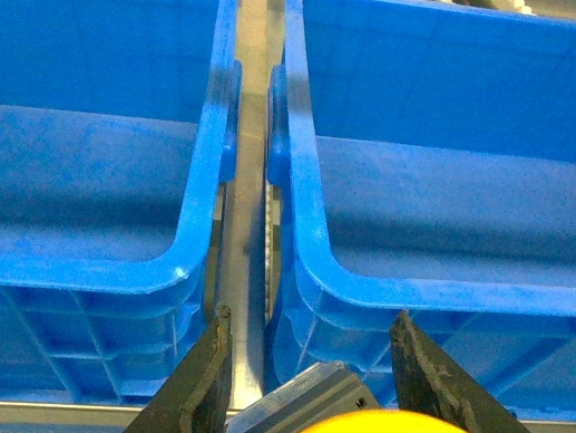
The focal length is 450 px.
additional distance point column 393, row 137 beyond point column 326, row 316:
31.3 centimetres.
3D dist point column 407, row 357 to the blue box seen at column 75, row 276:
13.4 centimetres.
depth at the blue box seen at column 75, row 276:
17.0 centimetres.
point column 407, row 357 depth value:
8.9 centimetres.
